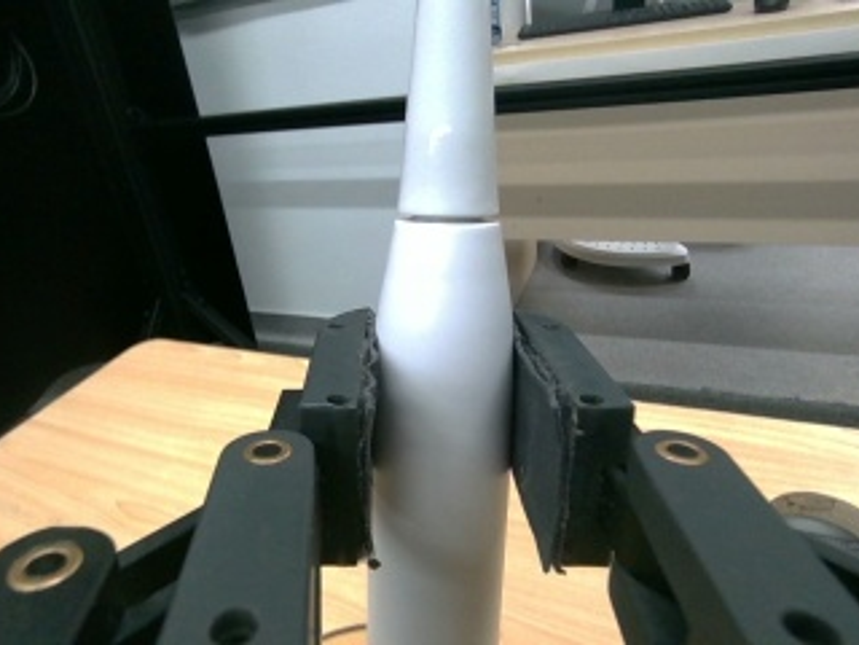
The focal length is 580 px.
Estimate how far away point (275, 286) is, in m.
1.67
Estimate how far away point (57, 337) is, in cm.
132.7
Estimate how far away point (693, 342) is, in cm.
135.1
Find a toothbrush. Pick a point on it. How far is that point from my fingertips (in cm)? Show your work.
Where the fingertips would meet: at (433, 367), depth ≈ 11.2 cm
Toothbrush: at (441, 391), depth ≈ 9.2 cm
Forward = object depth - fingertip depth = 9.2 - 11.2 = -2.0 cm
Right of the fingertips ≈ 0.0 cm
Down from the fingertips ≈ 0.2 cm
Straight-line distance = sqrt(forward^2 + right^2 + down^2) = sqrt((-2.0)^2 + 0.0^2 + 0.2^2) = 2.0 cm
